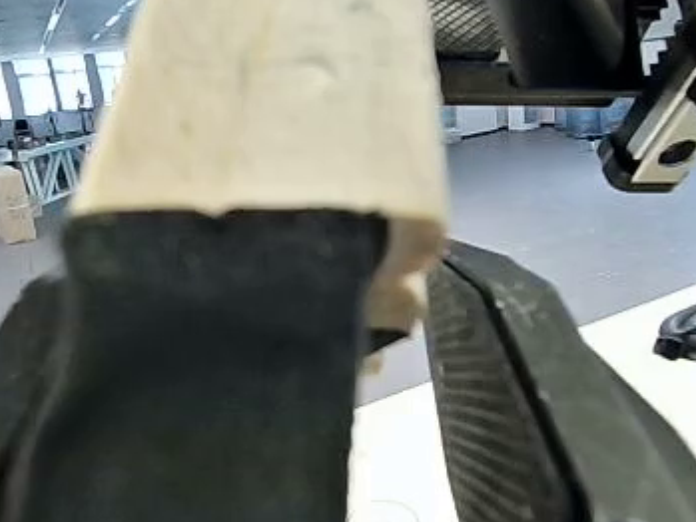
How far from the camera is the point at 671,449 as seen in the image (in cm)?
6.4

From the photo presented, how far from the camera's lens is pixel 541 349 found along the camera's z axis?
67 mm

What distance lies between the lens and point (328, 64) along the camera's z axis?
2.73 inches

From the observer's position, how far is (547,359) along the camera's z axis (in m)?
0.066

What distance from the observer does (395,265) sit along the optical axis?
0.235ft

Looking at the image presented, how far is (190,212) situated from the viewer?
6.2 cm

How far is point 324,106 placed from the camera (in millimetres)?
67

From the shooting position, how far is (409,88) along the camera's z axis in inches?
2.75
